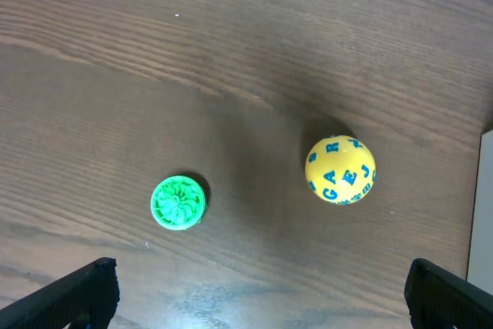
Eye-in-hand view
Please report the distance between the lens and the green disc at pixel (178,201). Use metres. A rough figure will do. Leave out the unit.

0.29

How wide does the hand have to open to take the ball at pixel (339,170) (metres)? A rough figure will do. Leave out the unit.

0.06

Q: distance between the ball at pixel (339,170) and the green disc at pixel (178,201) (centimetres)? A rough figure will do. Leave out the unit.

15

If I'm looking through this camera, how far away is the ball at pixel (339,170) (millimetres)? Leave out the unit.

262

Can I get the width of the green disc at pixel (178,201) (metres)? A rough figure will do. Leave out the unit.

0.05

